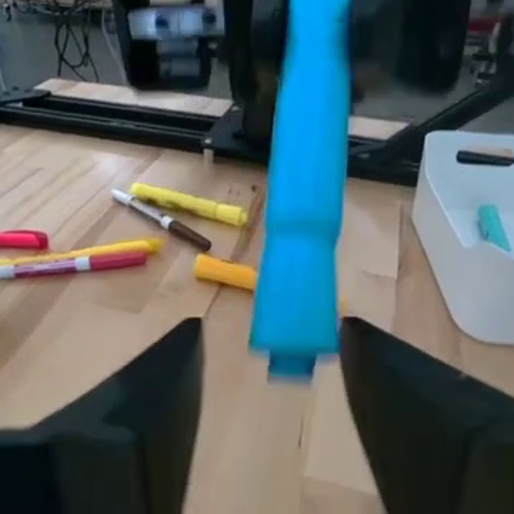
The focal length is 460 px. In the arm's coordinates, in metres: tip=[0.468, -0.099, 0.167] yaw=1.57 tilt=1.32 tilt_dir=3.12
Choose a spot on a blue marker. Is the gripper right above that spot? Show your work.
Blue marker: at (294, 316)
Where the gripper would land: (276, 342)
Gap right in the image ≈ -0.001 m
Gap up in the image ≈ -0.016 m (measured parallel to the ground, though from here the point appears above the landing spot)
Image right, in the arm's axes = (cos(yaw), sin(yaw)) = (cos(1.57), sin(1.57)) = (0.001, 1.000)
Image up, in the arm's axes = (-sin(yaw), cos(yaw)) = (-1.000, 0.001)
Move = gap right × image right + gap up × image up = -0.001 × (0.001, 1.000) + (-0.016) × (-1.000, 0.001) = (0.016, -0.001) m
Target = tip + move = (0.468, -0.099) + (0.016, -0.001) = (0.484, -0.100) m
Length of the move = √(0.016² + (-0.001)²) = 0.016 m
Lined up (within 0.02 m)? 0.016 < 0.02, so yes
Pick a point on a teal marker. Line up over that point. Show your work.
Teal marker: at (489, 213)
Where the gripper would land: (276, 342)
Gap right in the image ≈ 0.241 m
Gap up in the image ≈ 0.309 m
Image right, in the arm's axes = (cos(yaw), sin(yaw)) = (cos(1.57), sin(1.57)) = (0.001, 1.000)
Image up, in the arm's axes = (-sin(yaw), cos(yaw)) = (-1.000, 0.001)
Move = gap right × image right + gap up × image up = 0.241 × (0.001, 1.000) + 0.309 × (-1.000, 0.001) = (-0.309, 0.241) m
Target = tip + move = (0.468, -0.099) + (-0.309, 0.241) = (0.159, 0.142) m
Length of the move = √((-0.309)² + 0.241²) = 0.392 m
Already lined up (within 0.02 m)? 0.392 ≥ 0.02, so no
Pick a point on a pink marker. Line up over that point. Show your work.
Pink marker: at (94, 263)
Where the gripper would land: (276, 342)
Gap right in the image ≈ -0.115 m
Gap up in the image ≈ 0.232 m
Image right, in the arm's axes = (cos(yaw), sin(yaw)) = (cos(1.57), sin(1.57)) = (0.001, 1.000)
Image up, in the arm's axes = (-sin(yaw), cos(yaw)) = (-1.000, 0.001)
Move = gap right × image right + gap up × image up = -0.115 × (0.001, 1.000) + 0.232 × (-1.000, 0.001) = (-0.232, -0.115) m
Target = tip + move = (0.468, -0.099) + (-0.232, -0.115) = (0.236, -0.214) m
Length of the move = √((-0.232)² + (-0.115)²) = 0.259 m
Already lined up (within 0.02 m)? 0.259 ≥ 0.02, so no
